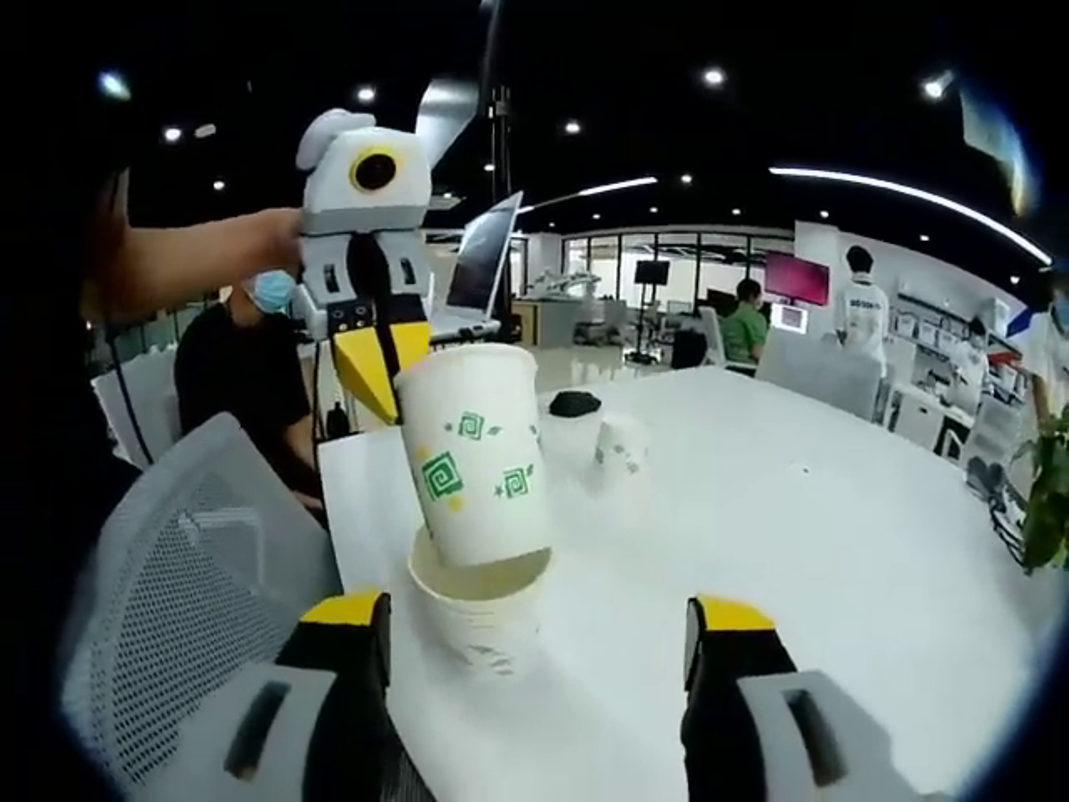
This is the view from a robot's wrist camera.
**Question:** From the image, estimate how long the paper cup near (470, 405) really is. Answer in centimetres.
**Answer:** Best guess, 8.6 cm.

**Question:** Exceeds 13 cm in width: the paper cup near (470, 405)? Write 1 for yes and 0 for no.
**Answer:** 0

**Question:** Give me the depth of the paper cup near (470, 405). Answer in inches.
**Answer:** Its depth is about 5.3 in.

